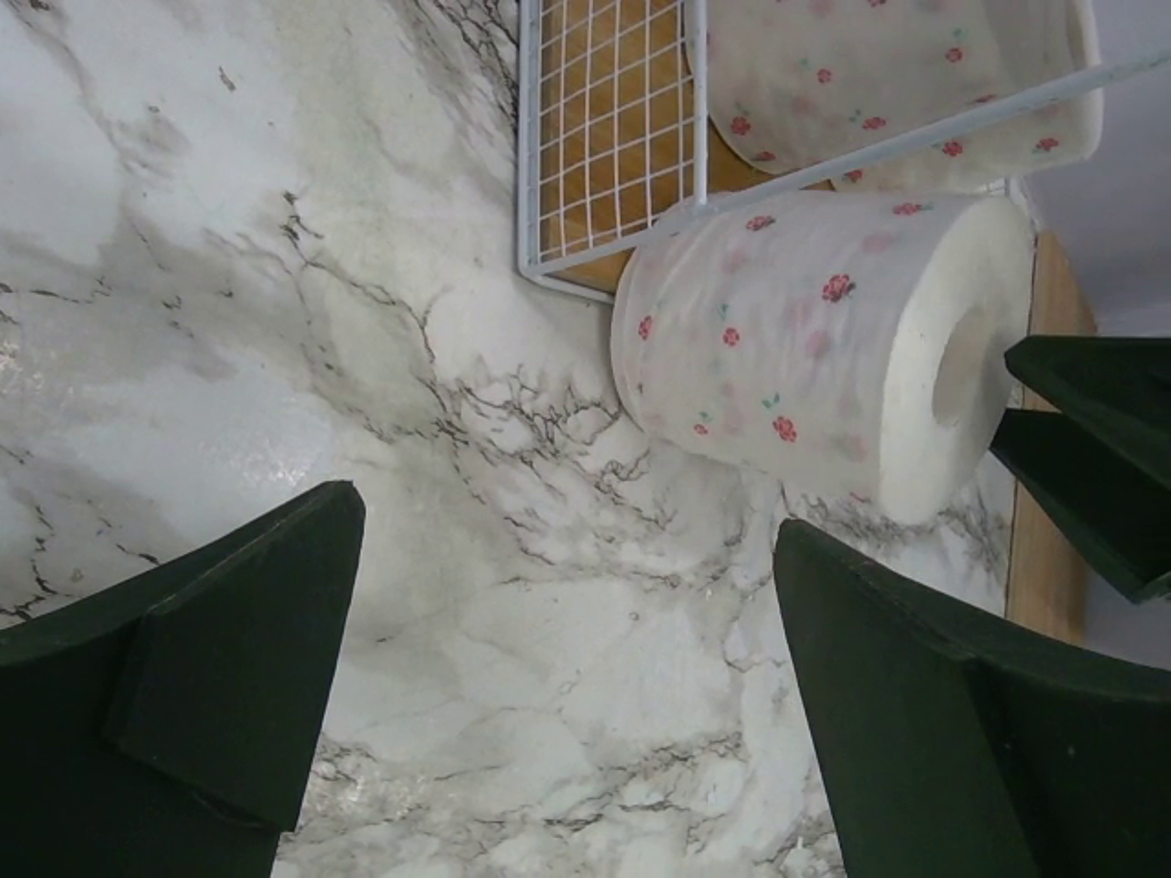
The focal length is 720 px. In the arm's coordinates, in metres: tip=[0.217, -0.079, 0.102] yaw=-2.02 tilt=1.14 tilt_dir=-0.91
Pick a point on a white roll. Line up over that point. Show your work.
White roll: pixel (815, 339)
Where the gripper would land: (354, 527)
Gap right in the picture ≈ 0.096 m
Gap up in the picture ≈ 0.055 m
Picture right, in the arm's axes = (cos(yaw), sin(yaw)) = (cos(-2.02), sin(-2.02)) = (-0.434, -0.901)
Picture up, in the arm's axes = (-sin(yaw), cos(yaw)) = (0.901, -0.434)
Move = gap right · picture right + gap up · picture up = 0.096 · (-0.434, -0.901) + 0.055 · (0.901, -0.434) = (0.008, -0.110) m
Target = tip + move = (0.217, -0.079) + (0.008, -0.110) = (0.225, -0.189) m
Length of the move = √(0.008² + (-0.110)²) = 0.110 m
Already lined up (within 0.02 m)? 0.110 ≥ 0.02, so no
